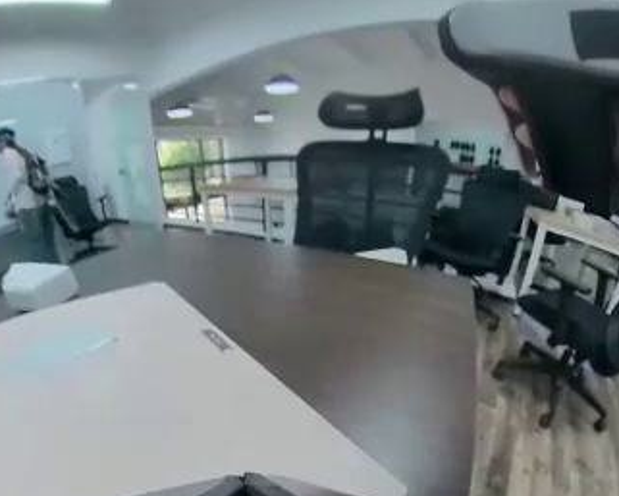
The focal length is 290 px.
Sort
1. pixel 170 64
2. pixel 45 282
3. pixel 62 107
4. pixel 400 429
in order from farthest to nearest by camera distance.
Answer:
pixel 170 64
pixel 62 107
pixel 45 282
pixel 400 429

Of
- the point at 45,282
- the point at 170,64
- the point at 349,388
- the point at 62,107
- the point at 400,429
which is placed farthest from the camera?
the point at 170,64

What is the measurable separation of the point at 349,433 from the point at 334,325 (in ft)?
0.541

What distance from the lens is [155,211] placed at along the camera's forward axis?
14.227 ft

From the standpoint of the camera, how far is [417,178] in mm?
971

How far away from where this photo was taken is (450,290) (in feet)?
1.636

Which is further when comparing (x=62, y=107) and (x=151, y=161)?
(x=151, y=161)

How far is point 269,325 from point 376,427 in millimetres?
179

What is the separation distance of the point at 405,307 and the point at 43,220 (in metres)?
2.838

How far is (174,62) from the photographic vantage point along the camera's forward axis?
3526 mm

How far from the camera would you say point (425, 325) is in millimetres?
374

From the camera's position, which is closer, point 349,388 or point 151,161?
point 349,388

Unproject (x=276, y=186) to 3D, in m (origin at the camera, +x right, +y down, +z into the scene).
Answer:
(-0.233, -0.463, 2.227)

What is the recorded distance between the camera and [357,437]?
19.5 centimetres

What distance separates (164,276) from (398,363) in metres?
0.402

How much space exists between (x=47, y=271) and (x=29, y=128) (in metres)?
3.904

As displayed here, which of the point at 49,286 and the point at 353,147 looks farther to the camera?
the point at 353,147

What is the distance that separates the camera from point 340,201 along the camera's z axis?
110.1 centimetres

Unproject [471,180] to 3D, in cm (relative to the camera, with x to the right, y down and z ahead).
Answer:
(126.7, -56.4, 231.9)

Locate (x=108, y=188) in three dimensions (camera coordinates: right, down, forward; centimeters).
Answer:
(-349.3, -128.2, 458.1)

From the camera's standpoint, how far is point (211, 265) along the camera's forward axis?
53.5 centimetres

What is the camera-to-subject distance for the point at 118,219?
4.796m

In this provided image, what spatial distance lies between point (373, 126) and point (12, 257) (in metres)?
3.794
